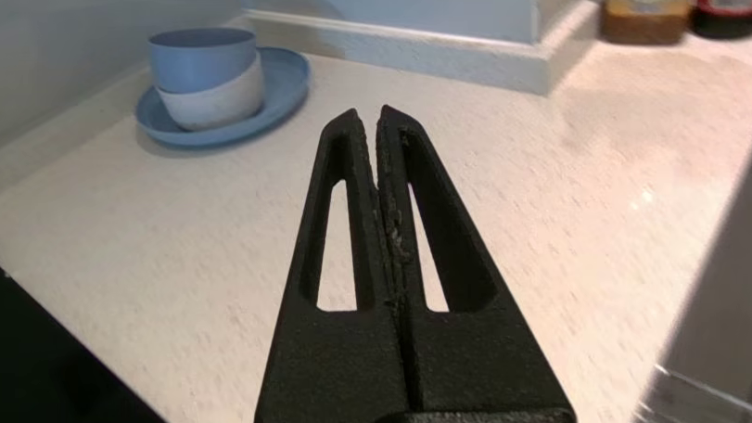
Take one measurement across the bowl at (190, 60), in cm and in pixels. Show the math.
Physical size ≈ 10.2 cm
Endpoints: (150, 64), (256, 55)
Size in the image = sqrt((256 - 150)^2 + (64 - 55)^2) = 106 px
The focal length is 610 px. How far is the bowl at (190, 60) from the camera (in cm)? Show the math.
Distance from the camera = focal length * physical size / size in the image = 610 * 10.2 / 106 = 58.7 cm
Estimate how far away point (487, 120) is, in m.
0.539
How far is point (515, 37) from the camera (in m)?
0.564
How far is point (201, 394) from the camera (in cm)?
35.8
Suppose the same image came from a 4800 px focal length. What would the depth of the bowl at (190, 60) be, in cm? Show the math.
Distance from the camera = focal length * physical size / size in the image = 4800 * 10.2 / 106 = 461.9 cm
